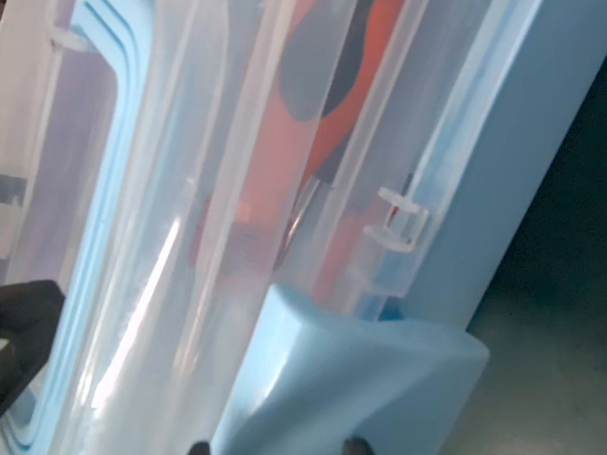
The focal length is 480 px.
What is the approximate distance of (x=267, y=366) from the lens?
0.094 m

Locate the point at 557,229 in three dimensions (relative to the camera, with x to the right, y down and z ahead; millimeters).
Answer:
(78, 0, 158)

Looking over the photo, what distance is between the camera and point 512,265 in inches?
6.56

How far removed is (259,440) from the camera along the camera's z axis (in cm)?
9.5

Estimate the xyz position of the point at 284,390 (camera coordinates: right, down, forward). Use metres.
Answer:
(-0.004, 0.029, 0.094)

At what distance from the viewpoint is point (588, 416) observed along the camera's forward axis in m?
0.150

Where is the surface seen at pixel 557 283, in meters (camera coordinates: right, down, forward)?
(0.077, 0.016, 0.157)

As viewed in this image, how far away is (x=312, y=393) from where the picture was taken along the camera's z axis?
96 millimetres

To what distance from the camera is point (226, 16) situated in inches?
3.52

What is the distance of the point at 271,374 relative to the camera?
93mm

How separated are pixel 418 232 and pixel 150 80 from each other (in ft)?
0.216

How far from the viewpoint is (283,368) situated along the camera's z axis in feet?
0.305

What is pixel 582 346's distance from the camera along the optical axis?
0.500 feet
